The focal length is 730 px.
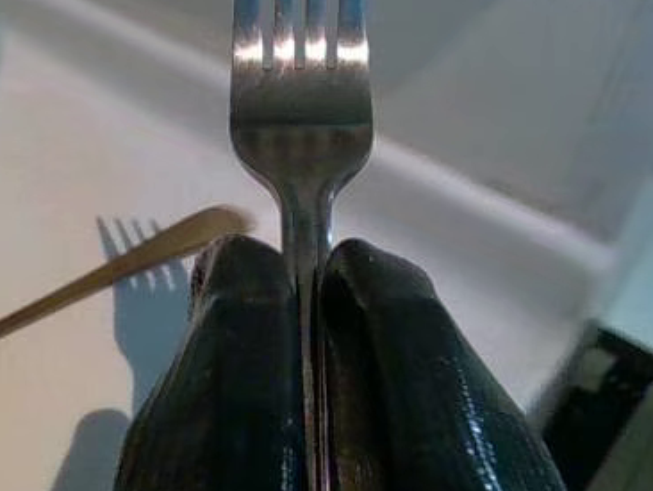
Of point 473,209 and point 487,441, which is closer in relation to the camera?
point 487,441

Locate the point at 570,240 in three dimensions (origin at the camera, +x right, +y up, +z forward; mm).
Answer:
(75, 2, 235)

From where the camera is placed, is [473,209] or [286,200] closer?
[286,200]

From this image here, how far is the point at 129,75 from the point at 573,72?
189 millimetres

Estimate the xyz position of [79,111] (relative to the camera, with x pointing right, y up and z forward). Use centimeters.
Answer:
(-10.8, 5.9, 30.7)

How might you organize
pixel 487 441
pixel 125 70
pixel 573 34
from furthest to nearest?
pixel 125 70 → pixel 573 34 → pixel 487 441

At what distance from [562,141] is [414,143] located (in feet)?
0.162

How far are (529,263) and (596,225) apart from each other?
0.076 ft

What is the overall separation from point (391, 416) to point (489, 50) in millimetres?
181

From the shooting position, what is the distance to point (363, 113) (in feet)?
0.414

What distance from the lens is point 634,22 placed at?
0.656ft

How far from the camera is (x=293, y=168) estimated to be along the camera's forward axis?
12.1 centimetres

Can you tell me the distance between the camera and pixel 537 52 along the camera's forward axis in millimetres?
218

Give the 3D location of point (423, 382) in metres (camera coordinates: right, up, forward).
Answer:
(0.009, -0.013, 0.069)

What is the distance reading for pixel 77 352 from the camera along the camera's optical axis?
0.205 m

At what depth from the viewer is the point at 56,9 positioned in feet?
1.083

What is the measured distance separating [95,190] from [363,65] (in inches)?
6.55

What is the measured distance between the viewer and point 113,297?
225mm

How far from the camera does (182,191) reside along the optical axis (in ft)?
0.903

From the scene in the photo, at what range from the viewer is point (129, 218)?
10.11 inches

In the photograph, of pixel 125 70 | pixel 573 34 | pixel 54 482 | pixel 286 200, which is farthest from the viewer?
pixel 125 70

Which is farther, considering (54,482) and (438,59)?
(438,59)
